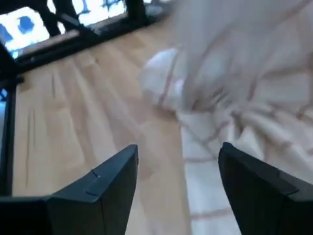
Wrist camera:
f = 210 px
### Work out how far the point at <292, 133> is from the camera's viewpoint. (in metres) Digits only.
0.244

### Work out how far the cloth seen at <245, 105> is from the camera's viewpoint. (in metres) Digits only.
0.277

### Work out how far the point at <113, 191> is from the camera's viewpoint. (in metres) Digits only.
0.065

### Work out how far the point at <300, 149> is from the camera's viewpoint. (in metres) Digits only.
0.227

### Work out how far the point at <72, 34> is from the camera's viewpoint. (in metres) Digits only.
0.564

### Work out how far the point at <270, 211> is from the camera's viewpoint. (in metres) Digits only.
0.064

